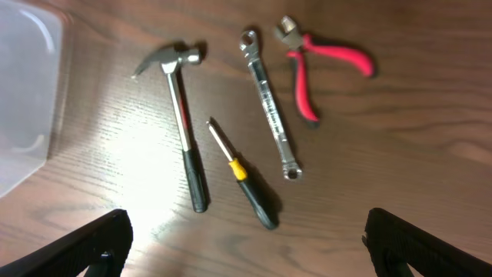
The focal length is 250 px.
Prompt: Turn this picture upside down. Is the screwdriver at column 257, row 198 then on the left or right of the hammer at column 173, row 58?
Response: left

Prompt: If the image were spun a whole turn in its own plane, would the screwdriver at column 257, row 198 lie to the left or right of the hammer at column 173, row 58?
Response: right

Prompt: Rejecting the object shown higher in the frame, which of the screwdriver at column 257, row 198 or the hammer at column 173, row 58 would be chosen?
Response: the screwdriver

